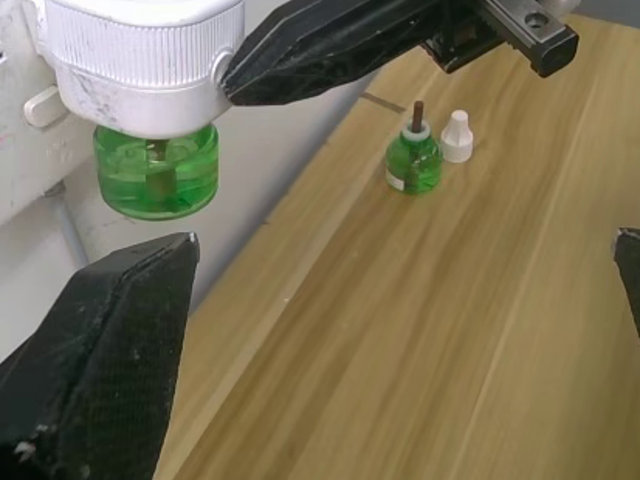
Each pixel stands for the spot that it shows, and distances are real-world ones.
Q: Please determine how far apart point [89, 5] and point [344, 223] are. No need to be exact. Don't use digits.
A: Thirty centimetres.
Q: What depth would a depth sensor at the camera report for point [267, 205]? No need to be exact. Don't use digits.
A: Forty-nine centimetres.
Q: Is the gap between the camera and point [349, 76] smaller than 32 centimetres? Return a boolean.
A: True
